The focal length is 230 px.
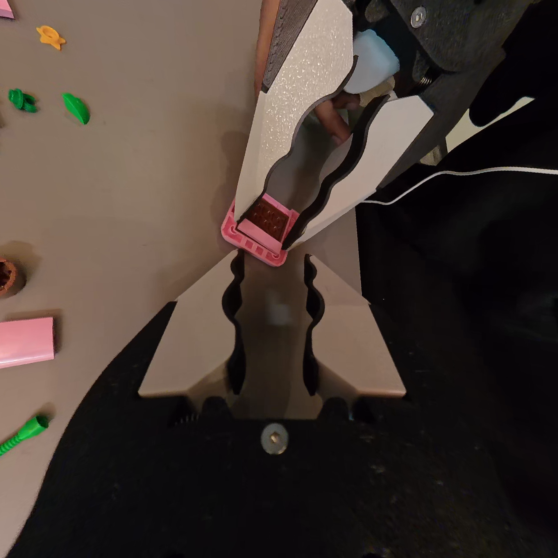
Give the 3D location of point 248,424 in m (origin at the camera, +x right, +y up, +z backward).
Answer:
(-0.007, -0.033, -0.053)

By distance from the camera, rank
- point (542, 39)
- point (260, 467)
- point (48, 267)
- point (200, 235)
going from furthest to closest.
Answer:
point (542, 39), point (200, 235), point (48, 267), point (260, 467)

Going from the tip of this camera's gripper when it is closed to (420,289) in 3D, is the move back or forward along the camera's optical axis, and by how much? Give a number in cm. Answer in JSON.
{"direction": "forward", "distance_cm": 5.5}

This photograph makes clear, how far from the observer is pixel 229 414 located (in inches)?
2.29

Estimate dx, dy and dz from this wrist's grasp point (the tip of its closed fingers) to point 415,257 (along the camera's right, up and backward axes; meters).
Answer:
(0.124, 0.005, -0.061)

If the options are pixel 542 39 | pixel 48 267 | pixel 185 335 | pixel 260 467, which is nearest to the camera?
pixel 260 467

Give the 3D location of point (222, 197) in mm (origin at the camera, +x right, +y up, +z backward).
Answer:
(-37, 54, -154)

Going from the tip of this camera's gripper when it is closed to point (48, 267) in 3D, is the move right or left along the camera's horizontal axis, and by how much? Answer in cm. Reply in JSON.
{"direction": "left", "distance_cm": 10.0}

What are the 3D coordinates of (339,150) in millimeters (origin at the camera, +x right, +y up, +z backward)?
(40, 85, -155)

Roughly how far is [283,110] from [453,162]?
19.2 cm

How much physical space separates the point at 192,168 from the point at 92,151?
0.161 feet

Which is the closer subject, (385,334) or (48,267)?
(385,334)

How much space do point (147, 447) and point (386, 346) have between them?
0.069 m

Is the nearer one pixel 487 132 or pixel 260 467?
pixel 260 467

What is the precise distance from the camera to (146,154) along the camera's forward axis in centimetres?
13.2

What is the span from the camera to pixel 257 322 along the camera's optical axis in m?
0.153

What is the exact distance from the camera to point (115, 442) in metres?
0.053

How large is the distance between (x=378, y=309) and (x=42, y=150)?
0.164m

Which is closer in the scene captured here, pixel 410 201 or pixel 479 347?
pixel 479 347

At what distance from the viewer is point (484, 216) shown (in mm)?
179

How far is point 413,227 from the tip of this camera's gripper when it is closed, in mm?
142

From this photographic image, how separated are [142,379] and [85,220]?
91 millimetres

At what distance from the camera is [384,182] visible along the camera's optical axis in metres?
0.129

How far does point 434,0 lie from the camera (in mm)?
89

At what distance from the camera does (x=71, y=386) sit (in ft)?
0.328

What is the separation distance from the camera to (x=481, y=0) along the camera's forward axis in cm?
9.1
